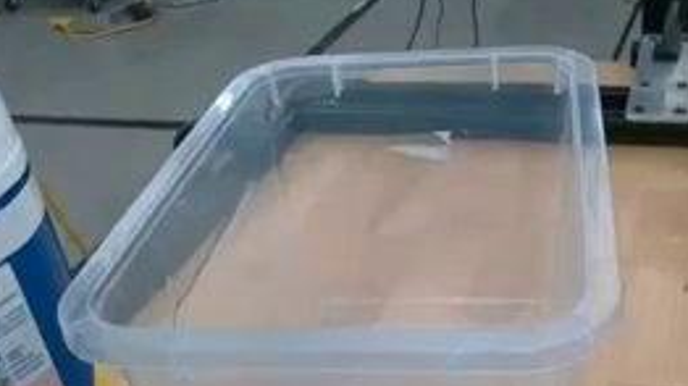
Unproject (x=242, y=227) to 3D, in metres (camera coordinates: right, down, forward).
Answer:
(-0.049, 0.018, 0.428)

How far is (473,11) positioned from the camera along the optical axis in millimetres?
3442

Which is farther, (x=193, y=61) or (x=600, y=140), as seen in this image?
(x=193, y=61)

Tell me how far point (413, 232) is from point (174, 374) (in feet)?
0.94

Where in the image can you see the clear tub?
[379,313]

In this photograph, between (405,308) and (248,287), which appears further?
(405,308)

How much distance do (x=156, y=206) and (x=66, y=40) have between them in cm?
385.8

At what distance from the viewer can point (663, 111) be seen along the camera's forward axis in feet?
2.19

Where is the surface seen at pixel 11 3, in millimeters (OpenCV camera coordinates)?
(-1676, -942, 4605)

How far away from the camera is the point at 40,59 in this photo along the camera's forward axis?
380.0 cm

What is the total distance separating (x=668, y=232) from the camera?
21.82 inches

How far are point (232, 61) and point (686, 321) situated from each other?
10.130 feet

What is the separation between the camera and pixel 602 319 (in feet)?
0.82

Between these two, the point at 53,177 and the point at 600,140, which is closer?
the point at 600,140

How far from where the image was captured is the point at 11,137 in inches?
12.41

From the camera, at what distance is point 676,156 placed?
64.5 cm

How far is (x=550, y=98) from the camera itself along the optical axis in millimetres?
453

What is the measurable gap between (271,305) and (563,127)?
179 mm
